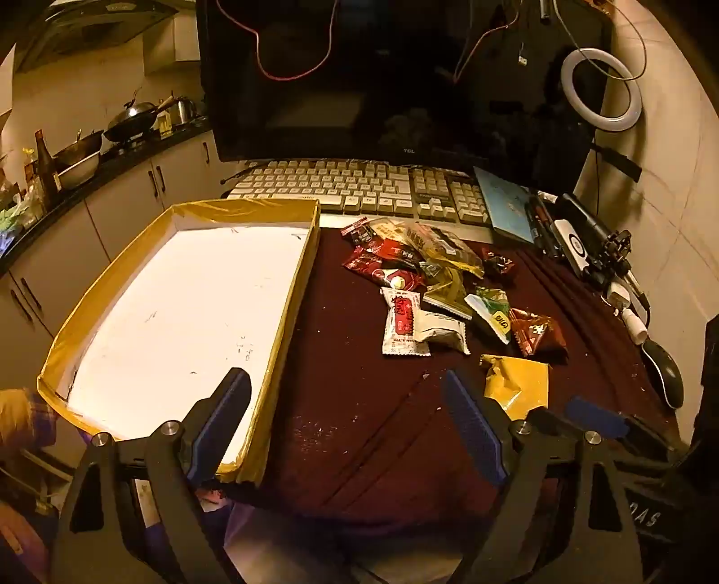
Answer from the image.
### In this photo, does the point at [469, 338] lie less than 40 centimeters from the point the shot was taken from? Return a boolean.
true

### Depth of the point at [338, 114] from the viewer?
39 centimeters

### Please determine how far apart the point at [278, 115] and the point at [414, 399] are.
46 centimeters

